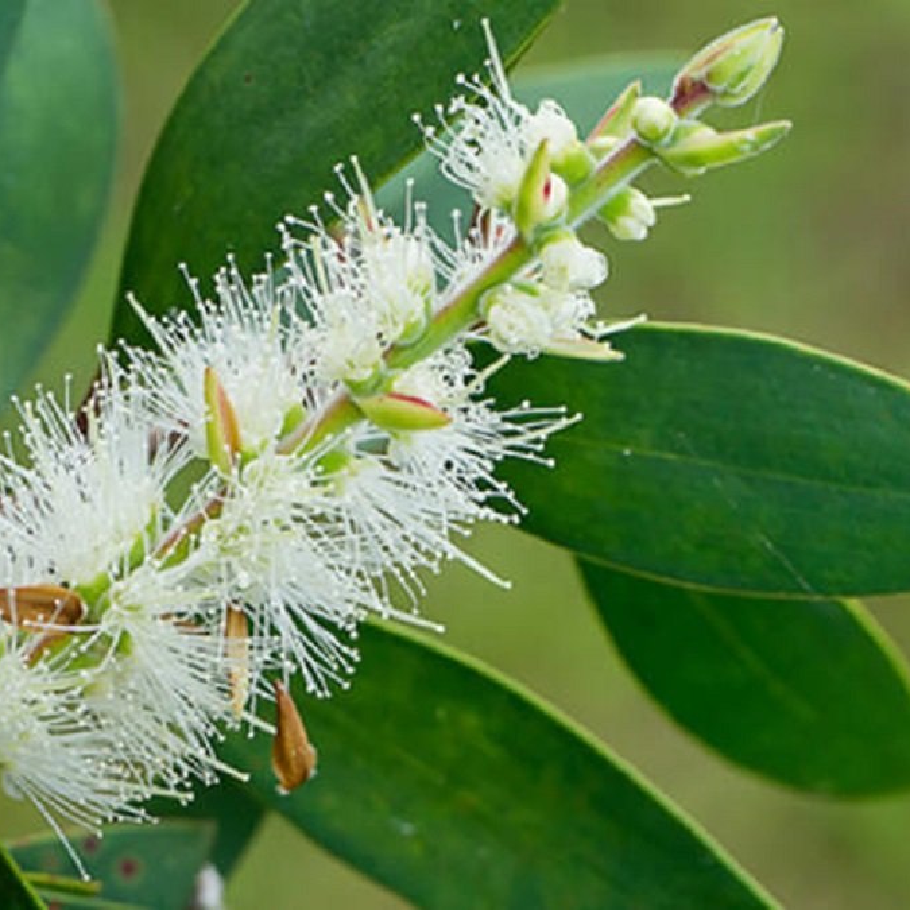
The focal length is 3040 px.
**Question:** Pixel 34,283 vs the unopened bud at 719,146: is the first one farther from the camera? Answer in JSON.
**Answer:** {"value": true}

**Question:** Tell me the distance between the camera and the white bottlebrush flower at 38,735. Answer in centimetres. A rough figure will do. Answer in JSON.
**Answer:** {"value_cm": 28}

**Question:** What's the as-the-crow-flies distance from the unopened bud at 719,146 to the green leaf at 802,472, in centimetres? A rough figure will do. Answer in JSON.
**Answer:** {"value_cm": 5}

